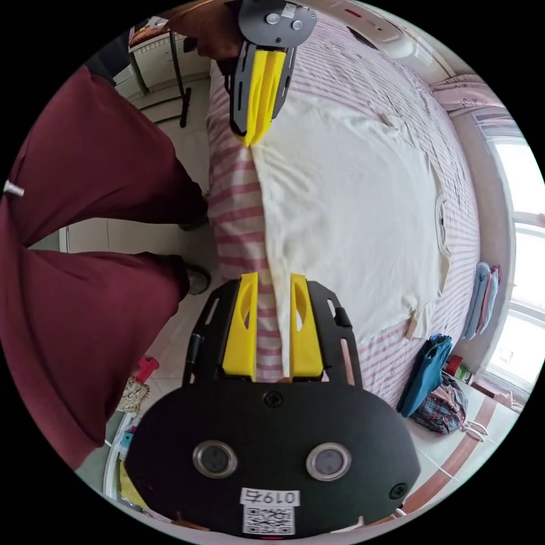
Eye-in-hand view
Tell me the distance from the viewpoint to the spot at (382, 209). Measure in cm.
26.6 cm or so.
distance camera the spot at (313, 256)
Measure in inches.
About 9.2 in from the camera.
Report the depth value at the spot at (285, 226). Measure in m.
About 0.212 m from the camera.
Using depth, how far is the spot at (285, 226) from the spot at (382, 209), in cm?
My estimate is 22.7 cm.
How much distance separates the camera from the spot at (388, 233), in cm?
It's about 27.8 cm away.
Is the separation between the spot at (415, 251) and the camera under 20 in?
yes
